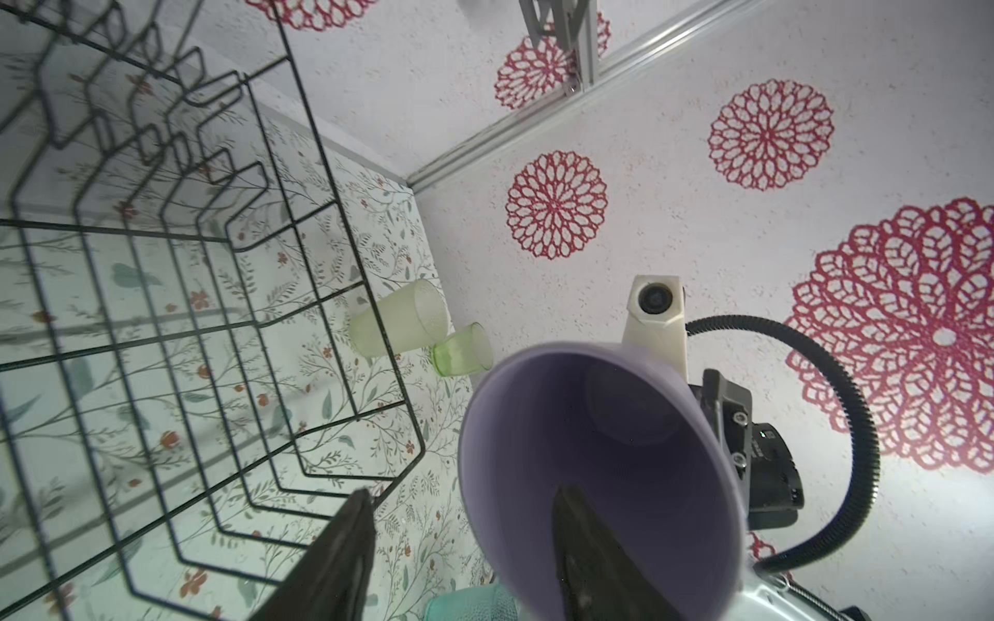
From the camera's view, the hand is located, with respect to the frosted cup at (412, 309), on the right.
In this photo, the way the rack at (171, 201) must go, left or right, to reach the frosted cup is right.
Gripper direction (vertical, image) to get closer to the rack at (171, 201): up.
